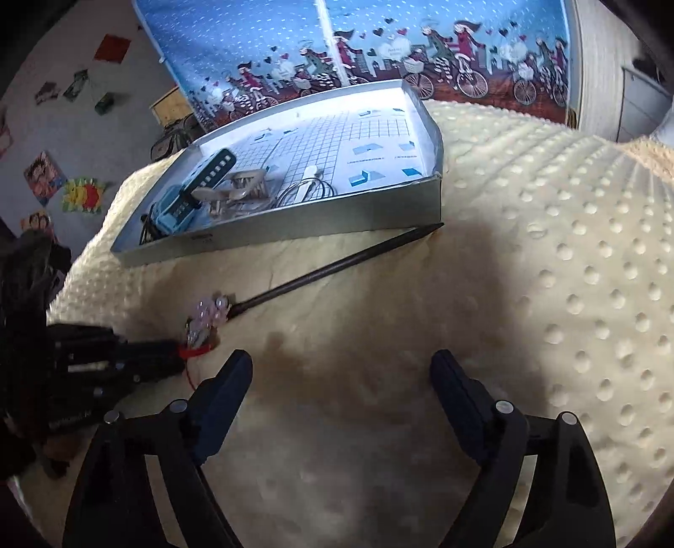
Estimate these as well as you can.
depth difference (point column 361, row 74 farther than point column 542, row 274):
0.500 m.
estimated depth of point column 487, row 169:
0.155 m.
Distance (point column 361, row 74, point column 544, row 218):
0.783 m.
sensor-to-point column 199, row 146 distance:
0.345 m.
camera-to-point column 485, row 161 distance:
0.160 m.
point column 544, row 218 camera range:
0.117 m.
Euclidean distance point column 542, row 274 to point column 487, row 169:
0.093 m.
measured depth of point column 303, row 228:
0.158 m.
